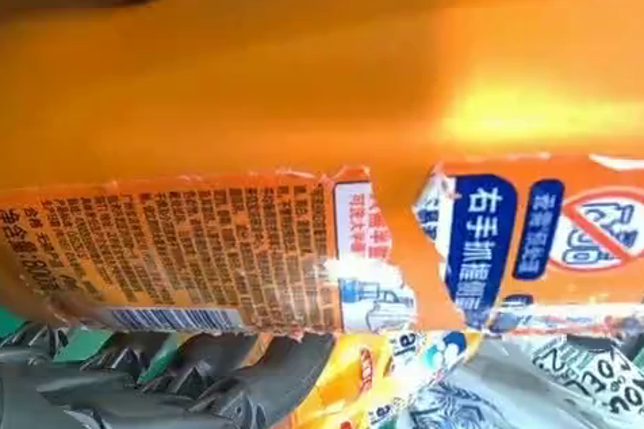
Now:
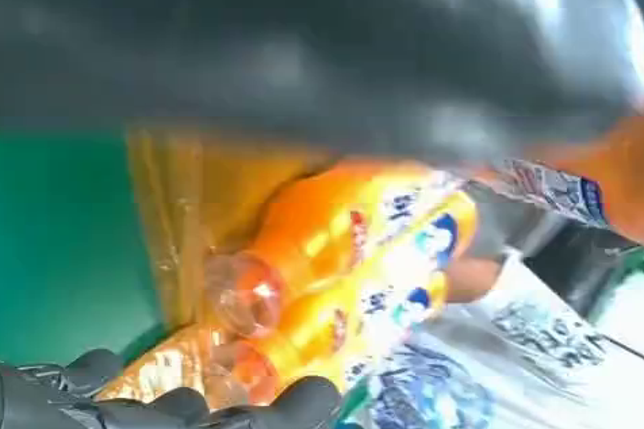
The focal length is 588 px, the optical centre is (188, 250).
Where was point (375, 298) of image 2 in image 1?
[406, 339]
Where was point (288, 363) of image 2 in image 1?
[308, 406]
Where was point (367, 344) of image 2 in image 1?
[395, 385]
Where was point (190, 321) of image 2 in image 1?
hidden
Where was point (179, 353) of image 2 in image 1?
hidden
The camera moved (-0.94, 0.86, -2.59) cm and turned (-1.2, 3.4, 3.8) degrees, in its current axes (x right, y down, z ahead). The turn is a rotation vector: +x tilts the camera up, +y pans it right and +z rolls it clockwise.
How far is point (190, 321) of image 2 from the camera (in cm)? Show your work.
In image 1: hidden, so can't triangulate
Estimated depth ≈ 44.2 cm
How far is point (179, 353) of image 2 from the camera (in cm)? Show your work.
In image 1: hidden, so can't triangulate
Estimated depth ≈ 44.3 cm
